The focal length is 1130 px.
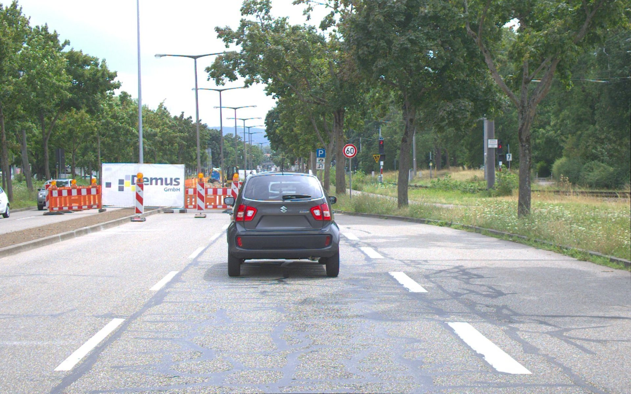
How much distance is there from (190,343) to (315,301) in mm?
3633

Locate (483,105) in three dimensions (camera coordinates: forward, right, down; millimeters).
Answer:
(38705, 5846, -3004)

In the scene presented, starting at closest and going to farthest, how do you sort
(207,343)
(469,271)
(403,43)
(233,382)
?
(233,382)
(207,343)
(469,271)
(403,43)

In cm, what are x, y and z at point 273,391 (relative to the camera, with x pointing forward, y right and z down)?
(800, -28, 140)

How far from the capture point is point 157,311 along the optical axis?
12.4m

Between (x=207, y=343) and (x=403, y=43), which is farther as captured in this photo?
(x=403, y=43)

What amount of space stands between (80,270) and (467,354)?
9681mm

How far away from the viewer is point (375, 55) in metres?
38.4

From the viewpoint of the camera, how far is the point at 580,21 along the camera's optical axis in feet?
88.1

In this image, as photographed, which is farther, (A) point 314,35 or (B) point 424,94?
(A) point 314,35

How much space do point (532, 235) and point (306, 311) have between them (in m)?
14.3

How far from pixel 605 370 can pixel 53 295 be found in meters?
7.64

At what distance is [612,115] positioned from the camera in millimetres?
74050

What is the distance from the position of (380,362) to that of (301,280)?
23.3ft

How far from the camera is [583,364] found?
365 inches

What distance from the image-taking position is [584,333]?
36.2 feet

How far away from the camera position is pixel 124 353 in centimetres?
953

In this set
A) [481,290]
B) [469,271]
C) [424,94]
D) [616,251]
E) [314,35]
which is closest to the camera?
[481,290]

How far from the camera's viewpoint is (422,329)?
11.1 metres

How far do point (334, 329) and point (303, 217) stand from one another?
458cm

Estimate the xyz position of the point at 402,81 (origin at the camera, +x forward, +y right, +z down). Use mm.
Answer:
(43899, 3467, -4317)

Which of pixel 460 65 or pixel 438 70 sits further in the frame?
pixel 438 70

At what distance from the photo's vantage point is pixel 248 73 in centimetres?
5104
